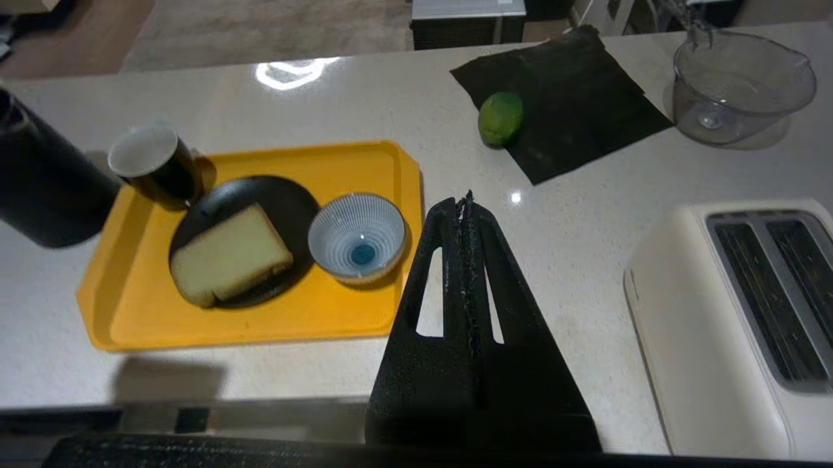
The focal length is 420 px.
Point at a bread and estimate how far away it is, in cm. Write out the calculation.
Pixel: (238, 252)
Endpoints: (178, 288), (276, 232)
Apparent span = √((276 - 178)² + (288 - 232)²) = 113 px
Physical span ≈ 13.4 cm
Distance = focal length × physical span / apparent span = 420 × 13.4 / 113 = 49.8 cm
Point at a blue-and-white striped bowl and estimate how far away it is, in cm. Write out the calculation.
Pixel: (356, 229)
Endpoints: (331, 274), (386, 199)
Apparent span = √((386 - 331)² + (274 - 199)²) = 93 px
Physical span ≈ 11.4 cm
Distance = focal length × physical span / apparent span = 420 × 11.4 / 93 = 51.5 cm
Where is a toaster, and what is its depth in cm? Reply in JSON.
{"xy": [730, 273], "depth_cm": 33.1}
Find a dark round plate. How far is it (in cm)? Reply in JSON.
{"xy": [287, 203], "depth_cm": 59.4}
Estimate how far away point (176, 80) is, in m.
0.771
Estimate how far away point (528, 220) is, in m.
0.565
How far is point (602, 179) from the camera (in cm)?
59.2
